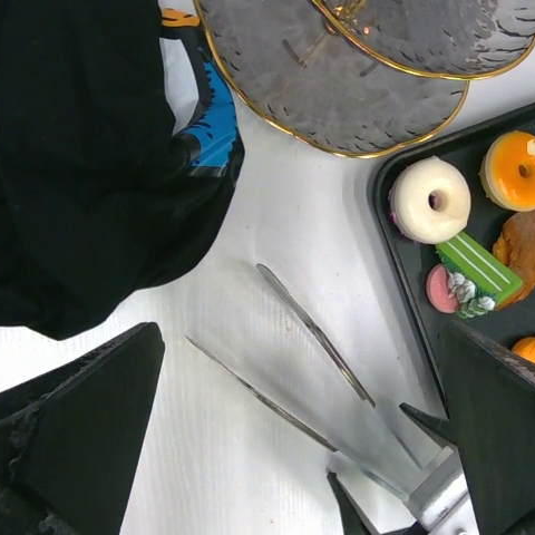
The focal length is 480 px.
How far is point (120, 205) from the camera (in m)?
0.28
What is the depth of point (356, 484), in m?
0.41
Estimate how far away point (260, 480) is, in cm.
37.8
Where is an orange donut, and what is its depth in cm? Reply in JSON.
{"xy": [518, 167], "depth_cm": 42.3}
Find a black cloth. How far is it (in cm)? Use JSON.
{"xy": [20, 205], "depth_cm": 25.8}
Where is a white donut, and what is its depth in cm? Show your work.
Position in the image: (430, 195)
Edge pixels: (417, 163), (444, 241)
Size in pixels = sqrt((444 - 417)^2 + (241 - 163)^2) = 83 px
Physical size: about 6.7 cm
Distance from the camera = focal length * physical size / size in pixels = 480 * 6.7 / 83 = 38.7 cm
